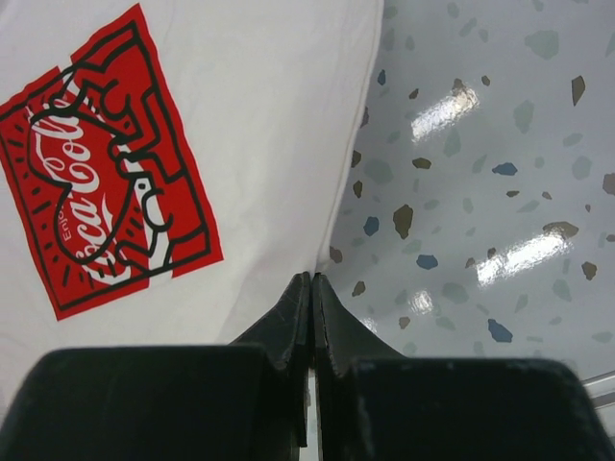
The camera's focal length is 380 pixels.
### Range to point <70, 154>?
Options: 20.3 centimetres | 40.1 centimetres
40.1 centimetres

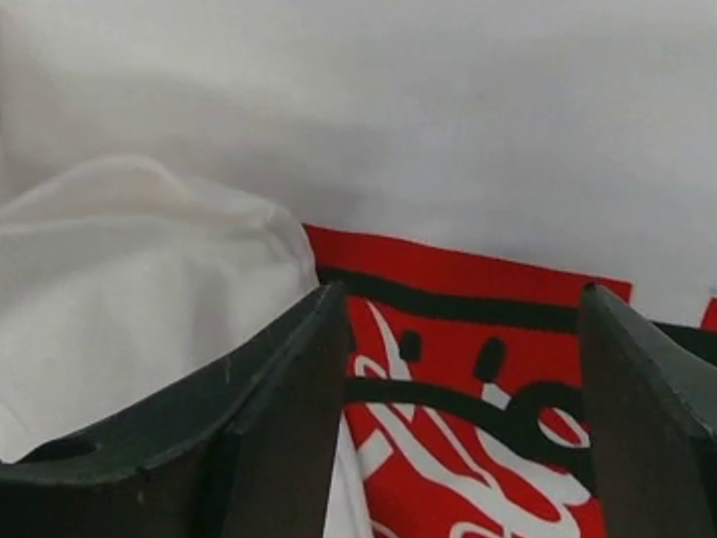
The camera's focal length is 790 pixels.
### Range to point <671, 384>?
Options: 4.2 centimetres | 9.2 centimetres
9.2 centimetres

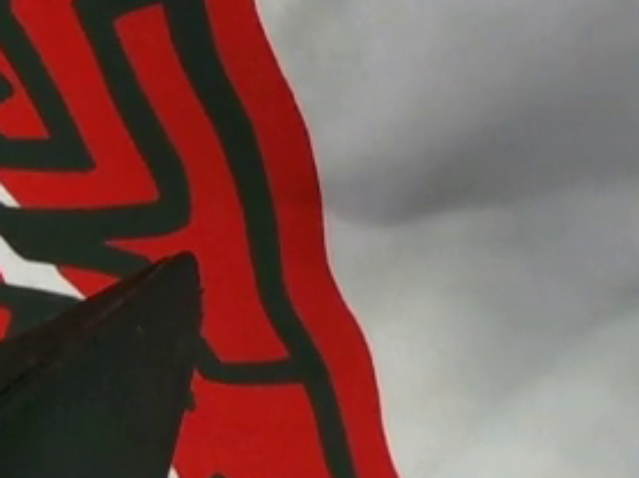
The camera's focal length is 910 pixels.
### Range to point <458, 267>?
Options: 9.2 centimetres | 16.2 centimetres
16.2 centimetres

